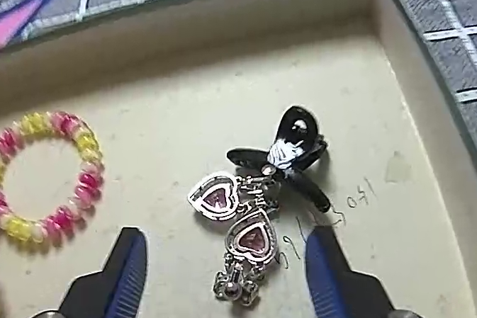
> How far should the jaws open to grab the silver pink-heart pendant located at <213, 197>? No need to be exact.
19 millimeters
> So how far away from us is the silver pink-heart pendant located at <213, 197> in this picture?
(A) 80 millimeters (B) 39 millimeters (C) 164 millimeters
C
